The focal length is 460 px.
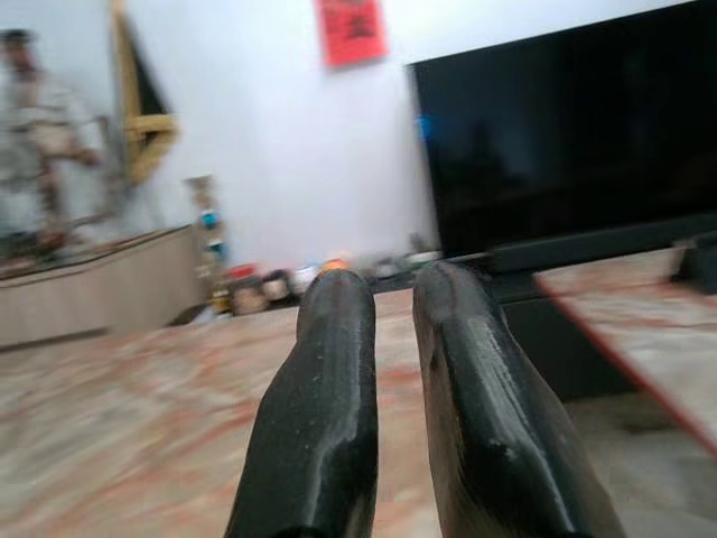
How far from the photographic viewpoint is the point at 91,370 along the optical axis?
33.87 inches

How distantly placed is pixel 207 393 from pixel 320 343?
0.631 meters

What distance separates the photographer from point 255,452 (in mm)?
62

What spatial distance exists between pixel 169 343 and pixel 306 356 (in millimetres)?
941

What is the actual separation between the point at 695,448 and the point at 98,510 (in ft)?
1.763

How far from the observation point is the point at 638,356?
1.686 ft

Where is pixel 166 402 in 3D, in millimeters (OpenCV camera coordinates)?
(-278, 187, 643)

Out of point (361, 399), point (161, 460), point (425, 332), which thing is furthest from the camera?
point (161, 460)

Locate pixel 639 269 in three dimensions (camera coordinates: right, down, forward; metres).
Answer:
(0.509, -0.003, 0.832)

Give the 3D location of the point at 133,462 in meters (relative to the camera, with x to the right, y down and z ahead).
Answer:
(-0.257, 0.215, 0.507)

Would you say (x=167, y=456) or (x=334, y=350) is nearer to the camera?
(x=334, y=350)

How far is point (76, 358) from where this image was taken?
94.8 centimetres

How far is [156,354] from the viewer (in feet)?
2.878

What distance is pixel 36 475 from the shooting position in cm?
52.0

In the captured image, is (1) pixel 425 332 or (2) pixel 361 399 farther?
(1) pixel 425 332

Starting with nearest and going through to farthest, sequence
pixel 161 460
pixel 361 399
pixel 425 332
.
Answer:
1. pixel 361 399
2. pixel 425 332
3. pixel 161 460

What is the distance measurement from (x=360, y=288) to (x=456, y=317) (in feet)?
0.087

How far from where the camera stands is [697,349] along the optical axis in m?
0.505

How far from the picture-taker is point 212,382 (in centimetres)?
68.6

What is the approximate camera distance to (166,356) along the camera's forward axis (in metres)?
0.855

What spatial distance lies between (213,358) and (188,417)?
222mm

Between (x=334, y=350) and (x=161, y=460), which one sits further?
(x=161, y=460)

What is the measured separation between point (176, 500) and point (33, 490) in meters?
0.194
